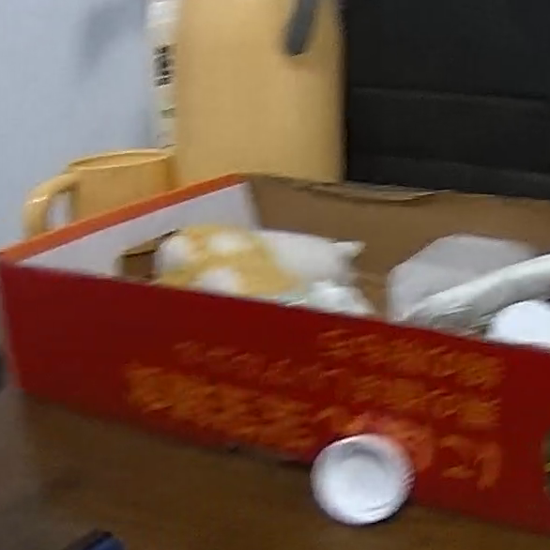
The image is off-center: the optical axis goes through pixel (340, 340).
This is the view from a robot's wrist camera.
Give the position of the small white bottle in the camera frame (x right, y down, z forward), in centimeters.
0.3, 3.5, 23.7

